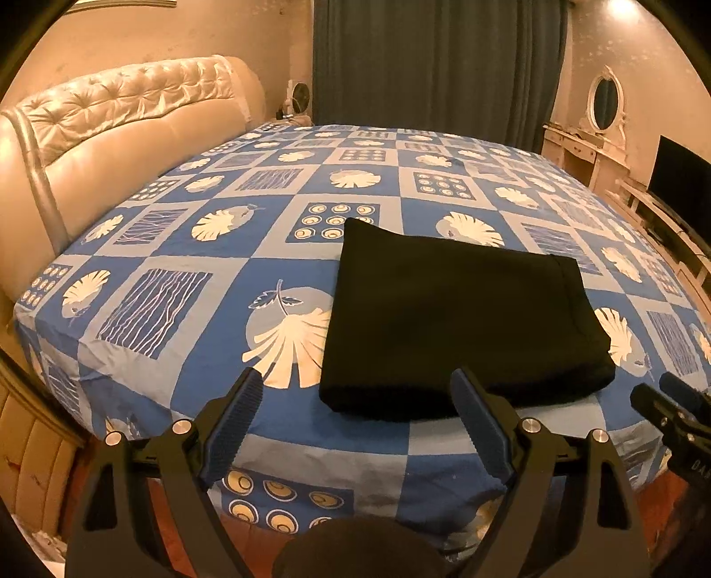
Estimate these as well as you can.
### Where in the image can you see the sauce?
I can't find the sauce in this picture.

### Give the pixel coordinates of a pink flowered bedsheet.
I don't see any pink flowered bedsheet in this image.

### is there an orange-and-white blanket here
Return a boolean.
False

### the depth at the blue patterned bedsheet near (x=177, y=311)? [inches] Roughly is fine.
It's 11 inches away.

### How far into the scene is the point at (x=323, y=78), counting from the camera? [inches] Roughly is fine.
85 inches, roughly.

